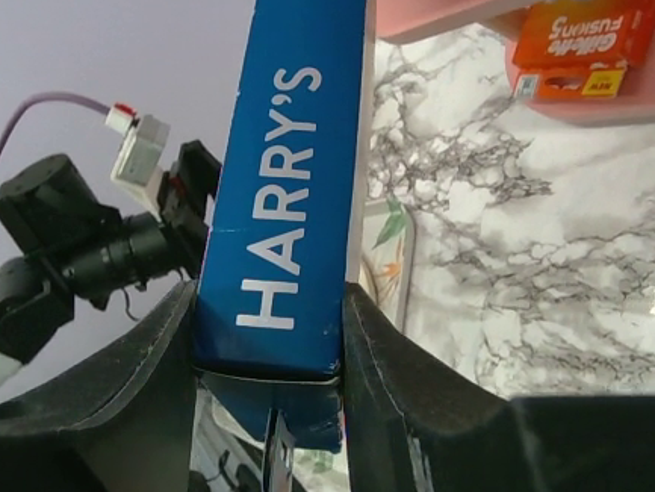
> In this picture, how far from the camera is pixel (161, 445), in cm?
9.3cm
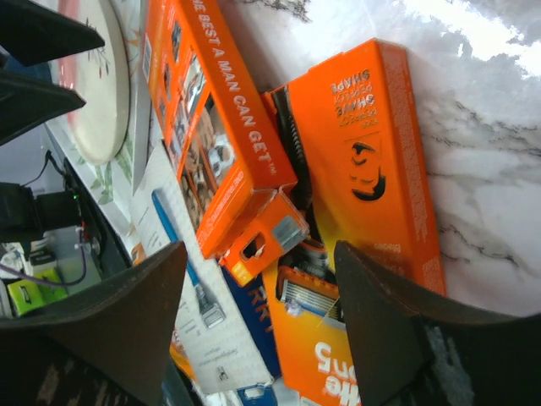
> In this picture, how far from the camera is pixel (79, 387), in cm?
6.7cm
